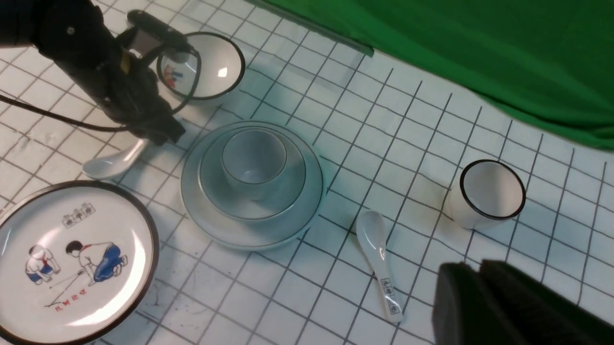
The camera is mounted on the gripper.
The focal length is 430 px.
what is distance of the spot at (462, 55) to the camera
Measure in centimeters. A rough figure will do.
Approx. 63 centimeters
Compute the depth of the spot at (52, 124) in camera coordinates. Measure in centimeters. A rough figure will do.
Approx. 58 centimeters
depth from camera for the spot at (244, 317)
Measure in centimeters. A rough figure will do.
Approx. 49 centimeters
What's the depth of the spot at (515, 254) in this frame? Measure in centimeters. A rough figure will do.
Approx. 56 centimeters
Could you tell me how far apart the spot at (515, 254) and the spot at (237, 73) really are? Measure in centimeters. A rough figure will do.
Approx. 43 centimeters
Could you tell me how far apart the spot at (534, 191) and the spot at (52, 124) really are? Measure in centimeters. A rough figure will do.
Approx. 65 centimeters
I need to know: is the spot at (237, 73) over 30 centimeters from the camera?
Yep
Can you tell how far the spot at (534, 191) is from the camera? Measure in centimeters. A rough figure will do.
Approx. 60 centimeters
